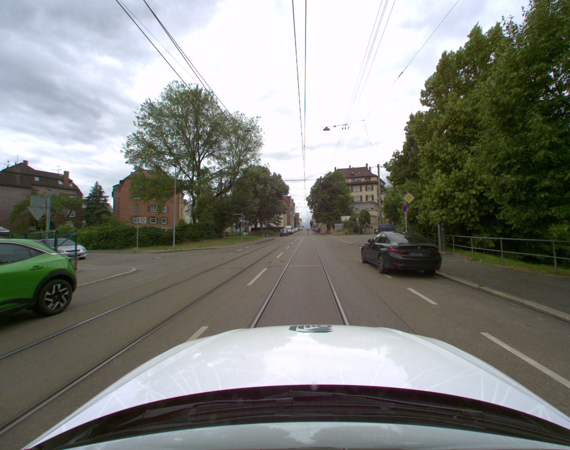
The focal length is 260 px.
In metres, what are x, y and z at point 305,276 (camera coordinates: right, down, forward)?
(0.66, 1.58, 8.17)

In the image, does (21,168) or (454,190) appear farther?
(21,168)

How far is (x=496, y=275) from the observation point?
7.08m

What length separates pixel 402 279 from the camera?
24.6 feet

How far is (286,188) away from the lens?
2342 inches

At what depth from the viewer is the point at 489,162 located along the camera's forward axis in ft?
24.0

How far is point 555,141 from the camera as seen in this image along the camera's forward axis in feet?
19.2

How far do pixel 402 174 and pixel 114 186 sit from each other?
3187 inches

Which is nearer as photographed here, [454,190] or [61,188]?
[454,190]

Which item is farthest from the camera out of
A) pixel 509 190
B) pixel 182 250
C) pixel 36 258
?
pixel 182 250

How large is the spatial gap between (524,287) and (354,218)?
203ft

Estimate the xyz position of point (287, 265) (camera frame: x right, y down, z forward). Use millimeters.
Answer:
(152, 1623, 10696)

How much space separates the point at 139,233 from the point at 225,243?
9.92 metres

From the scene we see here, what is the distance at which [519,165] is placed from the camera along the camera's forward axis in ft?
20.3

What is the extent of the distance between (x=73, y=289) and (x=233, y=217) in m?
28.6

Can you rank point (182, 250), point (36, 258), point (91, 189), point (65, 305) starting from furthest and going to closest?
point (91, 189), point (182, 250), point (65, 305), point (36, 258)

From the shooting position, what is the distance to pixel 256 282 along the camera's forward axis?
7.62 metres

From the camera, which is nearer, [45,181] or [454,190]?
[454,190]

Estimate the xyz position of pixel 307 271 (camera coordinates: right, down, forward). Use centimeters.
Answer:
(82, 160, 914)

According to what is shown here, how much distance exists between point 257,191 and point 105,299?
160 feet

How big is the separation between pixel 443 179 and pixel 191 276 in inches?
479

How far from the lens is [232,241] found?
28.6 metres

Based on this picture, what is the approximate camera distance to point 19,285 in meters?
4.86
